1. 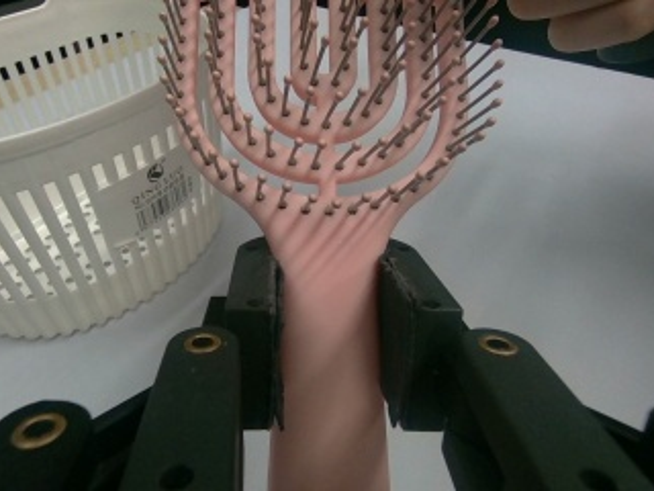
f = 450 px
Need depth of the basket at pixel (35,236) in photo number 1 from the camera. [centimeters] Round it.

14 cm.

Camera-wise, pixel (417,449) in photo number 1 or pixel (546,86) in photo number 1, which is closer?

Pixel (417,449) in photo number 1.

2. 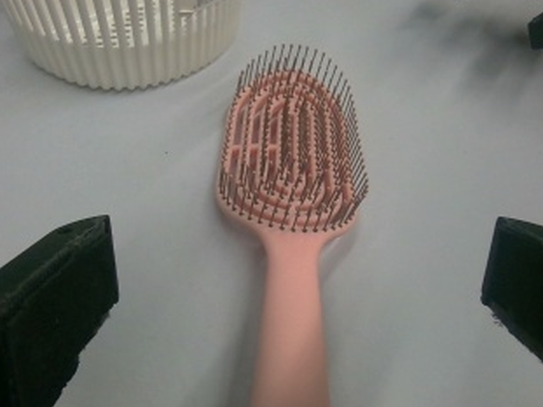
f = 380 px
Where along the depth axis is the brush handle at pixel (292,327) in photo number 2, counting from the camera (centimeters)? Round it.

13 cm.

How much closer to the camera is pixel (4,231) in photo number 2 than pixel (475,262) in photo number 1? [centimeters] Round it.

8 cm.

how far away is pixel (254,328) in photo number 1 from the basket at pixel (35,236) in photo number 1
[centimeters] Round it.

11 cm.

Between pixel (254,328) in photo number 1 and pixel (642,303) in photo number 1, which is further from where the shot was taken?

Pixel (642,303) in photo number 1.

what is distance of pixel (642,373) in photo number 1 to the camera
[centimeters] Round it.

21 cm.

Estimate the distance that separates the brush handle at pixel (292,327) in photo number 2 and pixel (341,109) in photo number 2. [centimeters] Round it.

15 cm.

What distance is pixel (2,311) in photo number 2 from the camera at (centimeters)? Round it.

5 cm.

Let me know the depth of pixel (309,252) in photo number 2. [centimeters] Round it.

16 cm.

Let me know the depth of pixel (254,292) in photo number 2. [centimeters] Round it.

17 cm.

